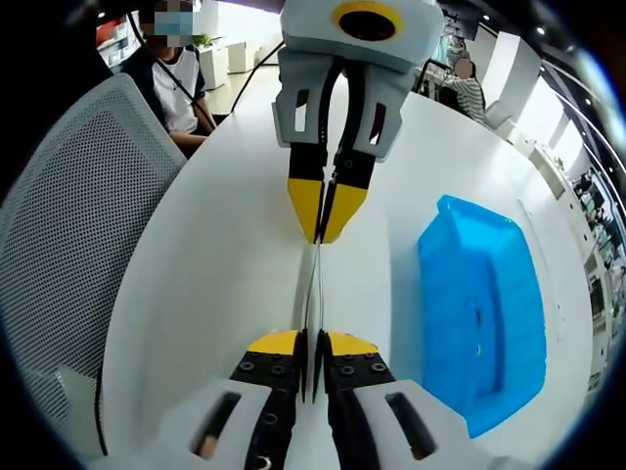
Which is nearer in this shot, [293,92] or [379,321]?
[293,92]

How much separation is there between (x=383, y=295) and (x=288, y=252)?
0.078 m

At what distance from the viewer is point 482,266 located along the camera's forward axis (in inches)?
6.35

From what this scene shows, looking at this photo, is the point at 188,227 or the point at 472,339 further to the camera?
the point at 188,227

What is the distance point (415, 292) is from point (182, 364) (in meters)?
0.179

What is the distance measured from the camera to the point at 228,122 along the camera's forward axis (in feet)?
0.839

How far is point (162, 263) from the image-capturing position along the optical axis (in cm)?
13.5

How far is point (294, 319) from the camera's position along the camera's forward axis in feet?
0.419

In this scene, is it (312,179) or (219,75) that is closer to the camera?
(312,179)

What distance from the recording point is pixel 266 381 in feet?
0.199

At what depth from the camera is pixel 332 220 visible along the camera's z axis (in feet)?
0.443

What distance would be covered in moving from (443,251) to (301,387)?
0.130m

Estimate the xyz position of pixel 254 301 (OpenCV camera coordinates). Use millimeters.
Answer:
(-40, 42, 131)

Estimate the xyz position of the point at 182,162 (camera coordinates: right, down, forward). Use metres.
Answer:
(-0.161, -0.095, 0.203)

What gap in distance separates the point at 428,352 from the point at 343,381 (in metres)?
0.090

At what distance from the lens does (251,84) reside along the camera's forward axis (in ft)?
7.373

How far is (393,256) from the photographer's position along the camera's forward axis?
0.161 m
